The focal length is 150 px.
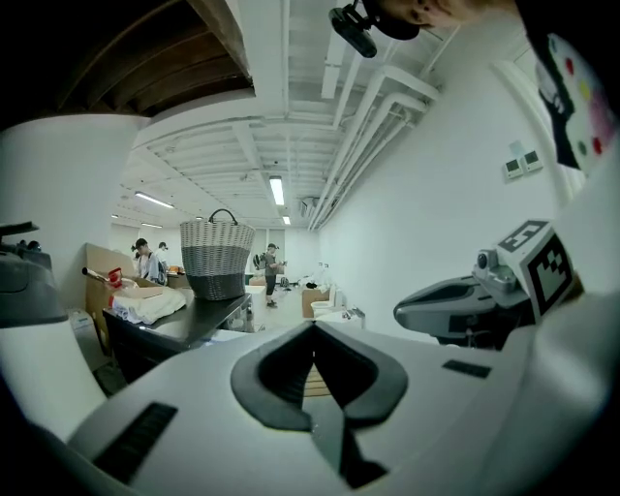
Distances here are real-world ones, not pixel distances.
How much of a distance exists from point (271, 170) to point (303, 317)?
289.4 centimetres

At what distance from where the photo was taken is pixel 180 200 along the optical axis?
3.21 meters

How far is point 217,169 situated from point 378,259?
3.03 meters

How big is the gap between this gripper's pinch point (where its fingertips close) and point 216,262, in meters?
0.72

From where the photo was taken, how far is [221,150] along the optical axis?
1.77m

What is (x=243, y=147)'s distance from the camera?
152.4 cm

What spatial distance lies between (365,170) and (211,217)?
2104 millimetres

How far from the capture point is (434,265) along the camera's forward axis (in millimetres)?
878

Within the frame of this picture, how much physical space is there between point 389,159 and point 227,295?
1923 mm

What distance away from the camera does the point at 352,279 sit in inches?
97.02

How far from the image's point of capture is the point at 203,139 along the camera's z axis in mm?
1484

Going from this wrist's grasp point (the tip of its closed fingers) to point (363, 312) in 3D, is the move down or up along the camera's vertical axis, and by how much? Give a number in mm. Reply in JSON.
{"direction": "down", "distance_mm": 883}

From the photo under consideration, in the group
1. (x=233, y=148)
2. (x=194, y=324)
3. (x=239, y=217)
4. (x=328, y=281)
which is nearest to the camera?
(x=194, y=324)

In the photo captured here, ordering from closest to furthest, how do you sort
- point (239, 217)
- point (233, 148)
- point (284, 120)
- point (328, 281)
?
1. point (284, 120)
2. point (233, 148)
3. point (328, 281)
4. point (239, 217)

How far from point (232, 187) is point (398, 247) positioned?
137.02 inches

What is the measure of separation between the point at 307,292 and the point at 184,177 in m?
3.53

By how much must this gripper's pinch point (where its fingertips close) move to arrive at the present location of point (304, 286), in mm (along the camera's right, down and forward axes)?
(-120, 852, 3287)

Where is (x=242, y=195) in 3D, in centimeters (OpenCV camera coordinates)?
(-172.5, -137.9, 345.8)

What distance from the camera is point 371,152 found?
4.751 feet

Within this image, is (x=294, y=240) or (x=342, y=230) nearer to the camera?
(x=342, y=230)

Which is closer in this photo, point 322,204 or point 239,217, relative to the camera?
point 322,204

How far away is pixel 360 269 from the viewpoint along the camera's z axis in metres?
2.14

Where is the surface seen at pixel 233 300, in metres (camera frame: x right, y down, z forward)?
(-0.395, 0.276, 0.691)

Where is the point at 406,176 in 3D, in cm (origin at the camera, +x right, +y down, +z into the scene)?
(90.3, -66.8, 113.0)

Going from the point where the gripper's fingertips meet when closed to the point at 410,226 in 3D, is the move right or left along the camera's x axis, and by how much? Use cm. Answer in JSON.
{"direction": "right", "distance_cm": 89.0}

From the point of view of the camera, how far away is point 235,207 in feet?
14.14

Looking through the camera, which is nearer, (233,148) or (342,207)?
(233,148)
